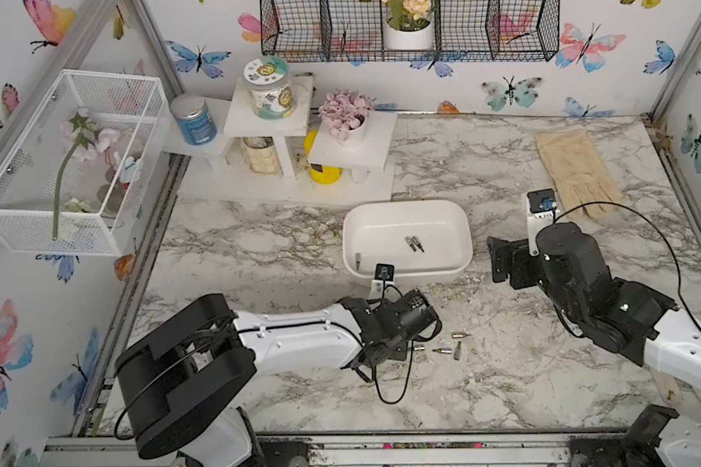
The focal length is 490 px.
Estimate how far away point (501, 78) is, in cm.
118.8
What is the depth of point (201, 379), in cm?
43.9
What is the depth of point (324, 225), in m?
1.03
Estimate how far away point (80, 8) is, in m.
0.86
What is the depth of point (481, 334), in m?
0.89
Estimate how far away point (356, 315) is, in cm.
62.8
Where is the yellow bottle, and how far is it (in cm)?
(321, 174), 105.1 cm
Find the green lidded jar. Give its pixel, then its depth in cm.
(272, 95), 86.6 cm
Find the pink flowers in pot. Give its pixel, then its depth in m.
(344, 113), 0.883 m
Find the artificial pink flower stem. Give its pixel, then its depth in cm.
(81, 131), 75.8 cm
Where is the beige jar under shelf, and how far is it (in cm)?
(260, 153), 104.9 cm
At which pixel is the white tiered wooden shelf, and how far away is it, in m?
(291, 160), 1.051 m
